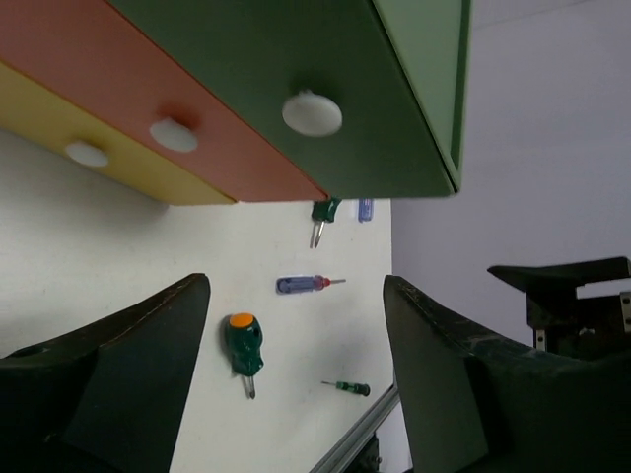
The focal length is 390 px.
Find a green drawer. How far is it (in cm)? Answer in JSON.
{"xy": [257, 51], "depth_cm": 12.6}
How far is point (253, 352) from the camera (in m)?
0.363
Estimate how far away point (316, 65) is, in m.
0.127
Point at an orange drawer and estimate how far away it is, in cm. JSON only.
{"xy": [75, 46], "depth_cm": 13.8}
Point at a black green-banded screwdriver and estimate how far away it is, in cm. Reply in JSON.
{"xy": [356, 388], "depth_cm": 60.7}
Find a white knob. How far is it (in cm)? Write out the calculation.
Position in the image: (310, 113)
Endpoints: (284, 104), (341, 126)
Size in pixels = sqrt((341 - 284)^2 + (126 - 104)^2) = 61 px
Actual size: about 2.3 cm
Depth = focal length * actual size / size in pixels = 390 * 2.3 / 61 = 14.7 cm
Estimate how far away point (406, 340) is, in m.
0.114
